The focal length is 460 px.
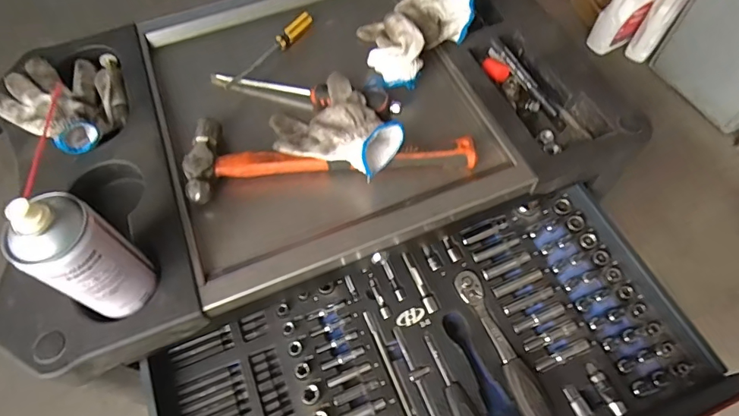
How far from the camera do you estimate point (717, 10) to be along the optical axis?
1.569 m

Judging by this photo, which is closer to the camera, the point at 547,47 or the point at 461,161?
the point at 461,161

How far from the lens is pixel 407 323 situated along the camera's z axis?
0.541 metres

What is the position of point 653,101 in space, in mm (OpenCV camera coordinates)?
(1069, -401, 1724)

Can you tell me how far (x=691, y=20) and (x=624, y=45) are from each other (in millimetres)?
236

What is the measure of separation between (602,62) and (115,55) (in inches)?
67.32

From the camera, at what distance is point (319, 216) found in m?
0.516

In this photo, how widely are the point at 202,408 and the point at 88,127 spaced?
13.66 inches

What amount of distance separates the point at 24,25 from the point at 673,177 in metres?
2.674

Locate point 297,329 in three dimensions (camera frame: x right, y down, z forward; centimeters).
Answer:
(-8.4, 14.3, 53.8)

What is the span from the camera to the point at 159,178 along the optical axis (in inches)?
20.37

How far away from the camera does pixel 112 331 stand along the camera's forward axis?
0.444 meters

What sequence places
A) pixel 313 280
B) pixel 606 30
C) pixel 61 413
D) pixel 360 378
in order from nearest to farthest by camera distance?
pixel 360 378 < pixel 313 280 < pixel 61 413 < pixel 606 30

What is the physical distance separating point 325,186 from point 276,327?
0.580 feet

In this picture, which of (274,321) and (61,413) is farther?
(61,413)

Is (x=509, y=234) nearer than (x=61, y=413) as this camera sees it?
Yes

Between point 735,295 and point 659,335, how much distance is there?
129.6 cm

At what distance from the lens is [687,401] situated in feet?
1.567

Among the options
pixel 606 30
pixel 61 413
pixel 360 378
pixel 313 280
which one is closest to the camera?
pixel 360 378

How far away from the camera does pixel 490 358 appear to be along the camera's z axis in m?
0.517

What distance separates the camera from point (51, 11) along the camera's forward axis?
2.024m

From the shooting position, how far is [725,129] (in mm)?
1708

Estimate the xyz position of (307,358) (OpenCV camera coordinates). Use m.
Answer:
(-0.070, 0.171, 0.520)
